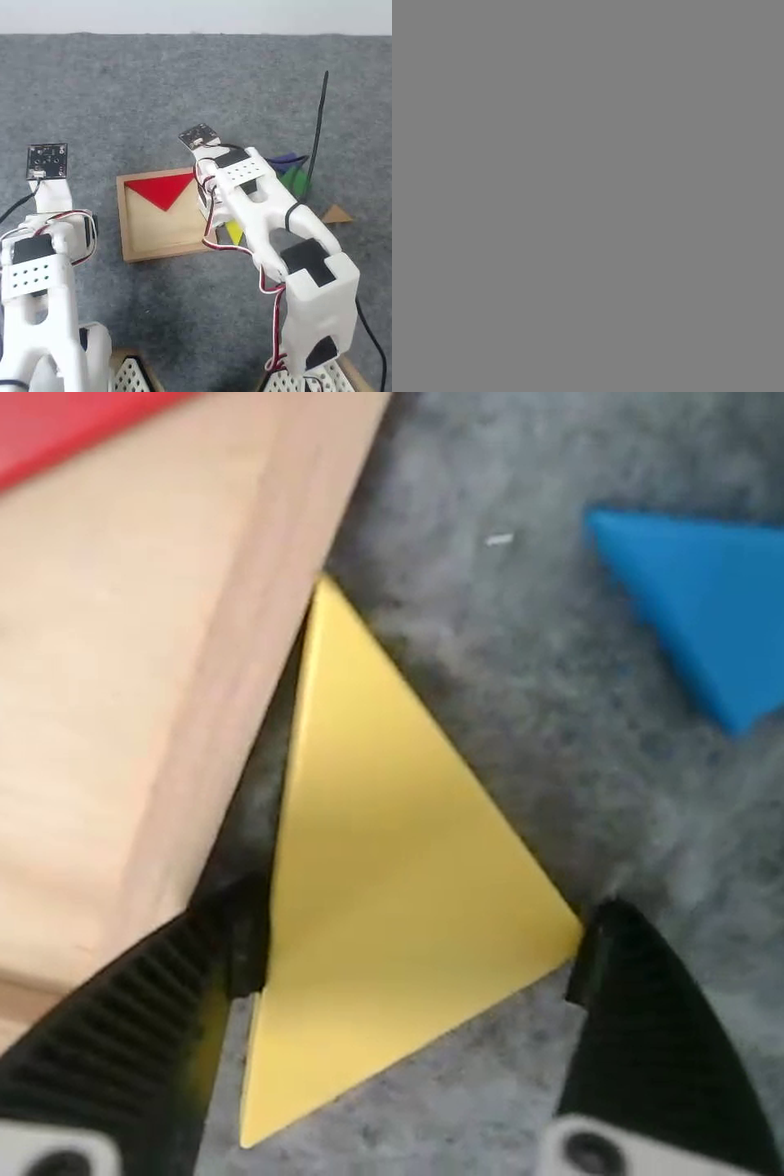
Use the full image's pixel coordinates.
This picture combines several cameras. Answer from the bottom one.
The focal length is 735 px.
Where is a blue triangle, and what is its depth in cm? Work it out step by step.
Position in the image: (736, 606)
Edge pixels: (696, 699), (712, 522)
Size in the image = √((712 - 696)² + (699 - 522)²) = 178 px
Actual size ≈ 2.3 cm
Distance = focal length × actual size / size in the image = 735 × 2.3 / 178 = 9.5 cm
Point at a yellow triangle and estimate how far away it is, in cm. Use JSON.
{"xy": [393, 883], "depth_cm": 10.8}
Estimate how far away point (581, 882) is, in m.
0.114
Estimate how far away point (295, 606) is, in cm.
9.4
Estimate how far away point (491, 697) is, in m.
0.102
